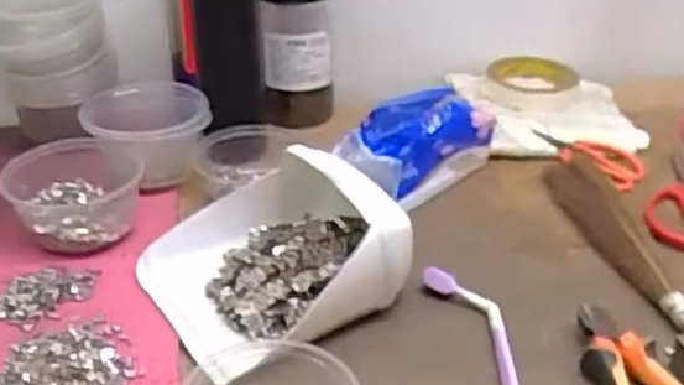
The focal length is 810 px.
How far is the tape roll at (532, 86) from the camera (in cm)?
90.2
